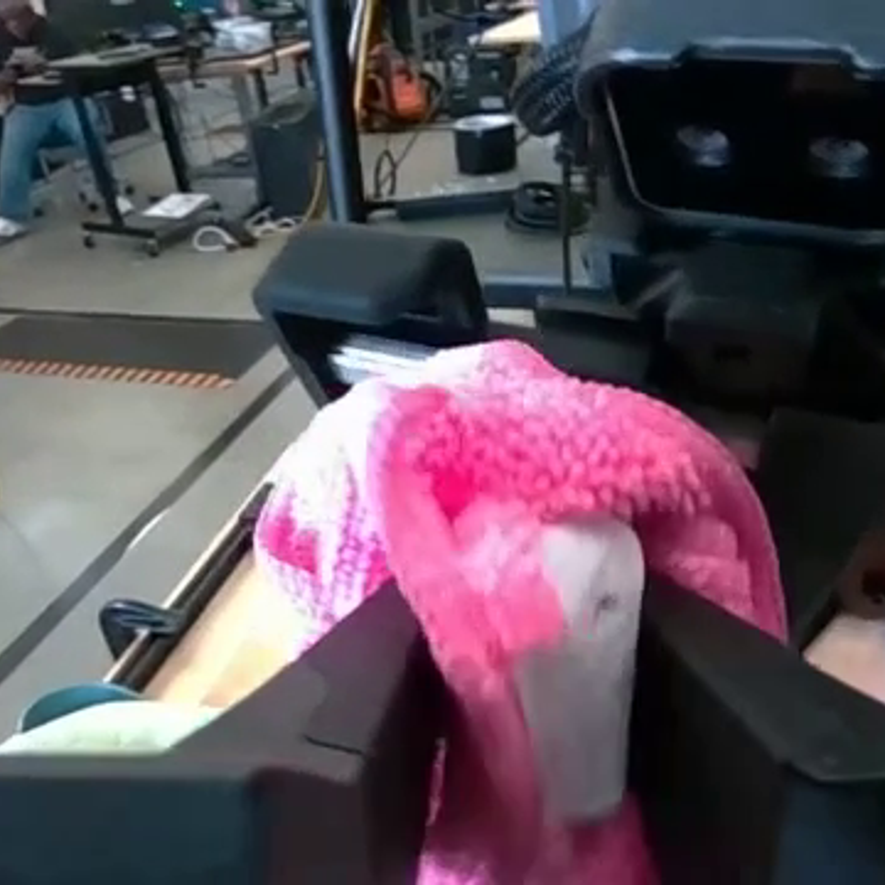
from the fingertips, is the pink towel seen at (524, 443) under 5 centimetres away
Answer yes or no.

yes

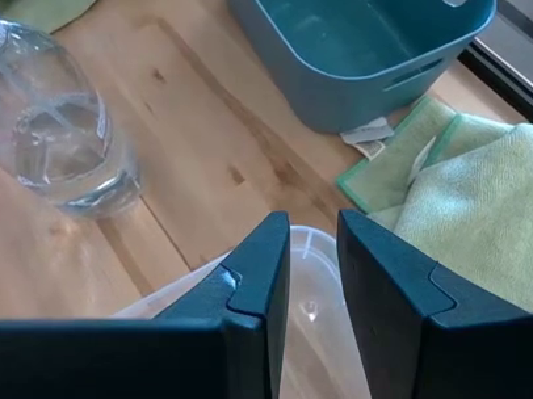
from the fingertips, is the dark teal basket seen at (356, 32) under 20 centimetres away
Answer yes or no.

no

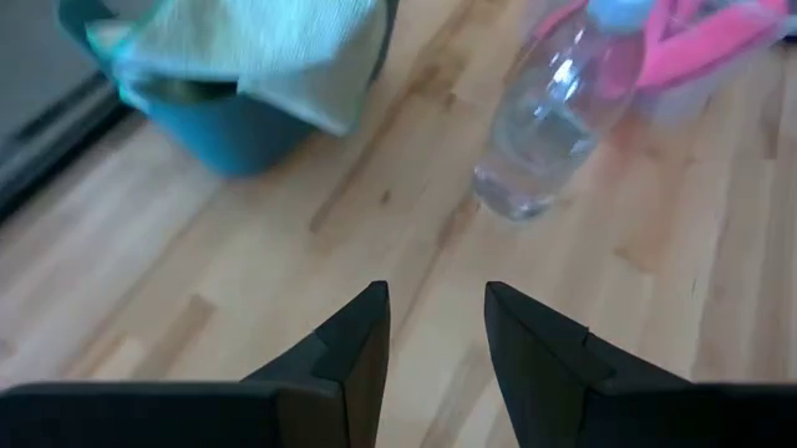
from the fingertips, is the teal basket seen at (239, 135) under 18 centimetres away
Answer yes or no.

no

